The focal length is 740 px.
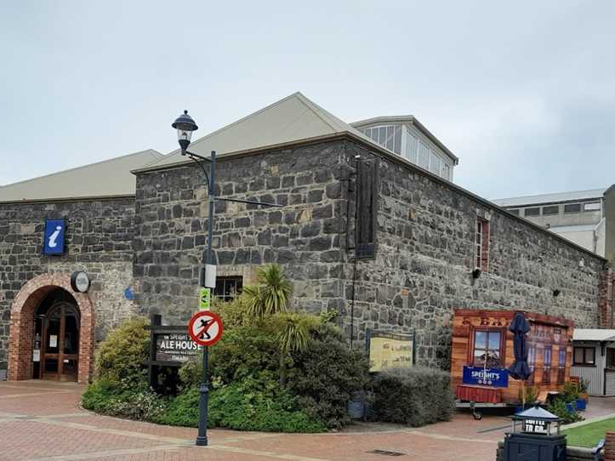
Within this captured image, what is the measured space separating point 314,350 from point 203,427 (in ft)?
9.50

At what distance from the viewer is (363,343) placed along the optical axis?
49.5ft

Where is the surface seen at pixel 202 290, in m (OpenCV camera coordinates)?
(-1.76, 1.01, 12.39)

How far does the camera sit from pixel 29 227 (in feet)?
72.2

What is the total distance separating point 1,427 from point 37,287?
30.9ft

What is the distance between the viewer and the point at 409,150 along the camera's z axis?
24.2 m

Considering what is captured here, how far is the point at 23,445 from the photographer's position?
10.8 meters

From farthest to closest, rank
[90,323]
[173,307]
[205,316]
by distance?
[90,323], [173,307], [205,316]

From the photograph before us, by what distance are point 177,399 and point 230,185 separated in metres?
5.10

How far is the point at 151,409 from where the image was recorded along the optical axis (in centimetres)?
1407

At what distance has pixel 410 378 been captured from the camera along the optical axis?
47.9 feet

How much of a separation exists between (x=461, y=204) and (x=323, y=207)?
5595mm

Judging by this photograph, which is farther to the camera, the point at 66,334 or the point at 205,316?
the point at 66,334

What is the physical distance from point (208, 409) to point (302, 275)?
11.2ft

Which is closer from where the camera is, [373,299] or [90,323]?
[373,299]

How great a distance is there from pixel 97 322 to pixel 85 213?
320 cm

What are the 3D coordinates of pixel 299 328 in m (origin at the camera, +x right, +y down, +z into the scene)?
(-0.14, 1.79, 13.46)

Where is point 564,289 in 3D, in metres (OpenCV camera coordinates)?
(9.27, 2.13, 26.82)

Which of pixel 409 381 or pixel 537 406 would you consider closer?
pixel 537 406

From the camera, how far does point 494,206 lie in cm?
2127

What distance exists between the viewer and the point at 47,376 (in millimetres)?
21801

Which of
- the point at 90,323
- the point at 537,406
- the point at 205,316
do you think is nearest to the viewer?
the point at 537,406

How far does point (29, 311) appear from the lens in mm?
21666
